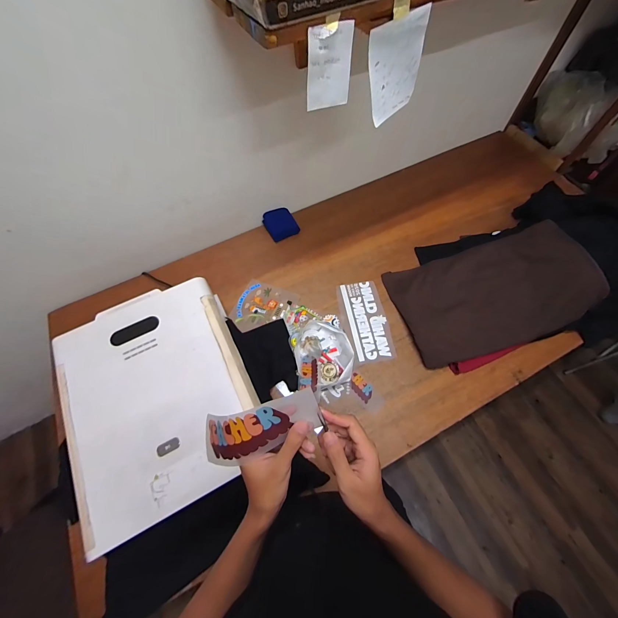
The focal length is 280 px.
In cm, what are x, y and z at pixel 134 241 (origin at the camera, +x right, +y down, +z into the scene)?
(-56.7, -21.8, 91.4)

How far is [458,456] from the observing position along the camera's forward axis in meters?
1.446

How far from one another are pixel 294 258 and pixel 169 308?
1.551 feet

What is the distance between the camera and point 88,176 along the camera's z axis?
2.304ft

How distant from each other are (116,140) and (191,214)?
0.288m

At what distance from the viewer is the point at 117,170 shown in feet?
2.445

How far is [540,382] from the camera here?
1.515 m

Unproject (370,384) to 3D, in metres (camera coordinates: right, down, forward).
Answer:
(0.180, 0.222, 0.825)

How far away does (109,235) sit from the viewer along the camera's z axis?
2.798 feet

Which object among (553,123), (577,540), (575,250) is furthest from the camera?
(577,540)

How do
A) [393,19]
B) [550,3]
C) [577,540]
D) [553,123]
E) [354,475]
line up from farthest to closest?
[577,540], [553,123], [550,3], [393,19], [354,475]

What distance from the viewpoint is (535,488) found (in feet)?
4.541

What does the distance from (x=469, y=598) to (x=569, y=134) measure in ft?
4.868

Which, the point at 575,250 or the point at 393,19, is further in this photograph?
the point at 575,250

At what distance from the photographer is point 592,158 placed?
43.72 inches

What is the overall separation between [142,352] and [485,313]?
3.148 ft

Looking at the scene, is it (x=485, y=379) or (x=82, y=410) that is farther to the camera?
(x=485, y=379)

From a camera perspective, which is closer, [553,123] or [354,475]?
[354,475]

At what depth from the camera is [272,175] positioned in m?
1.007

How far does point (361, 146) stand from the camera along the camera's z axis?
986 mm

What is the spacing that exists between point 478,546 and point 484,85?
198.6 centimetres

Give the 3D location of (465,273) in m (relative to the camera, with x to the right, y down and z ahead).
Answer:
(0.500, -0.113, 0.896)

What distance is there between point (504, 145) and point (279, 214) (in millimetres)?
1080
